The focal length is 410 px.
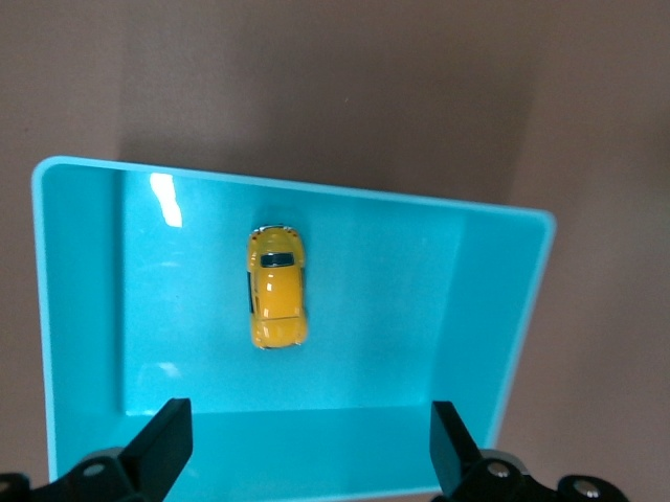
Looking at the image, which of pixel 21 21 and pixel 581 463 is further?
pixel 581 463

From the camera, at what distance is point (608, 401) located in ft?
1.648

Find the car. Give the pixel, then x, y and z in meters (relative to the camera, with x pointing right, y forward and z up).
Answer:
(277, 288), at (-0.047, 0.315, -0.025)

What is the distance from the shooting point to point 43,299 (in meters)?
0.220

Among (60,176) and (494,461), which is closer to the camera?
(494,461)

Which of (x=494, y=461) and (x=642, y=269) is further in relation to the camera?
(x=642, y=269)

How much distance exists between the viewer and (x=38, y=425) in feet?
1.112

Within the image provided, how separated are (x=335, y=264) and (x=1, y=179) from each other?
0.254 m

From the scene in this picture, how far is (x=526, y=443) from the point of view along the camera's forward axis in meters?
0.488

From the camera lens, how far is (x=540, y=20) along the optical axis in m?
0.343

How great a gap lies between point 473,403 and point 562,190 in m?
0.223

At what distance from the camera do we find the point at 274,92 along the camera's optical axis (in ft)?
1.013

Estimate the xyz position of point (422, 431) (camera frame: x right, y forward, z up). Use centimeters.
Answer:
(8.3, 39.7, -17.3)

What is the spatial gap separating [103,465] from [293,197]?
254mm

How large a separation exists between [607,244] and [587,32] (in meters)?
0.211

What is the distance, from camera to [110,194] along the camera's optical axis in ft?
0.953

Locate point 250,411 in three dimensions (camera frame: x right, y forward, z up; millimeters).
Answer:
(-83, 382, -148)

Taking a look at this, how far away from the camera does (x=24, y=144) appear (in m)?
0.280
